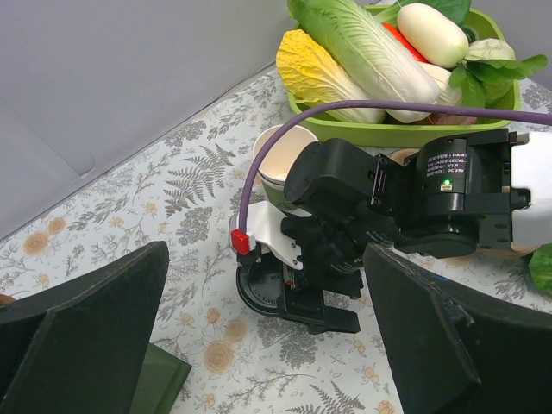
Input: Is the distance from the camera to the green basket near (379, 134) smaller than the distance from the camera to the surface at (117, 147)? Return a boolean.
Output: true
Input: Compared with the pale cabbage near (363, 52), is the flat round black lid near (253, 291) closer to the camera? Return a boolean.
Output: true
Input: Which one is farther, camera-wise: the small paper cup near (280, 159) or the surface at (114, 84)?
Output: The surface at (114, 84) is farther.
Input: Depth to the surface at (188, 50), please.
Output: It's roughly 55.3 cm from the lens.
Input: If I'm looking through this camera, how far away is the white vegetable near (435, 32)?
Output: The white vegetable near (435, 32) sits about 50.4 cm away.
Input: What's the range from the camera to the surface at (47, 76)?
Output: Maybe 44.4 cm.
